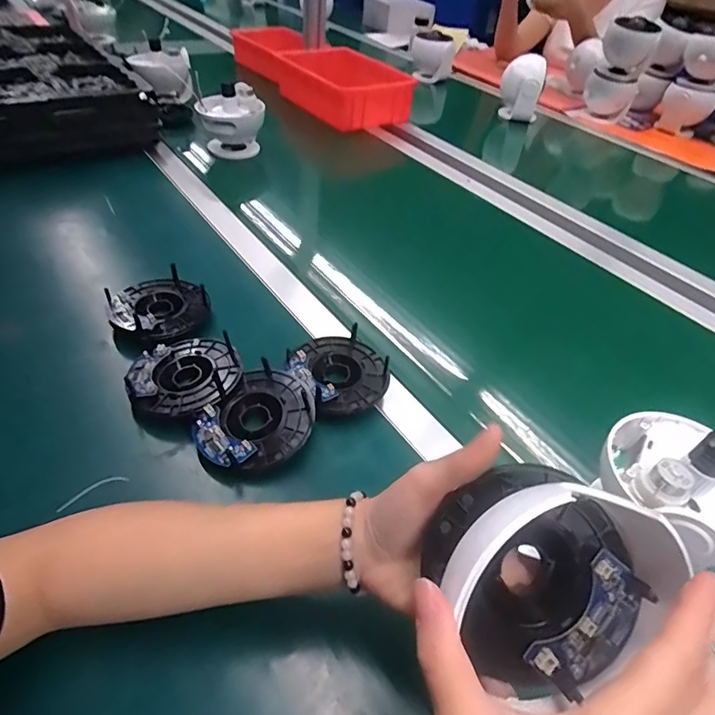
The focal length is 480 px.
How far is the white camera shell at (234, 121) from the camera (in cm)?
85.0
